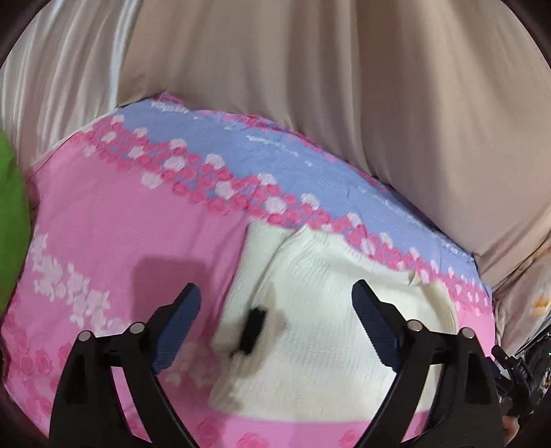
1. I need to know if the sweater near column 320, row 321 is closer than 16 centimeters to the camera.
Nope
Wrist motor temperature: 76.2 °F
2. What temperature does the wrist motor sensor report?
76.2 °F
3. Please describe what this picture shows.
A cream piece of clothing lies on a pink and blue flowered cloth, with pale draped fabric behind it and two black gripper fingers in front.
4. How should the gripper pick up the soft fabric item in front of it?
Pinch a fold gently and lift slowly
5. At what distance from the camera does the pink rose-printed bedspread near column 114, row 227 appear in centimeters?
23.4 centimeters
6. distance camera the beige curtain near column 310, row 86
Answer in centimeters.
45.7 centimeters
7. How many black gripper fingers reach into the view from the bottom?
Two
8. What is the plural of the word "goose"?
Geese
